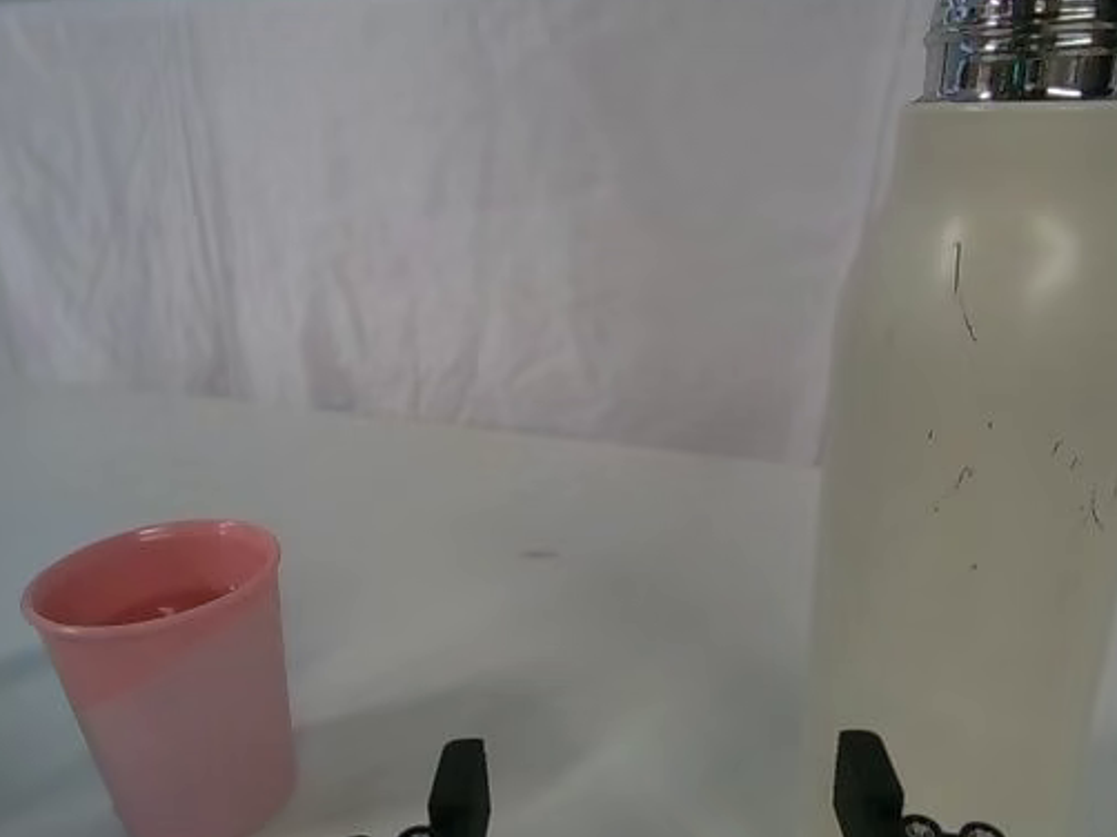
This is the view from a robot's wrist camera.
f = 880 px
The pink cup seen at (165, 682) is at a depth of 233 mm.
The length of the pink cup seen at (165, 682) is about 101 mm.
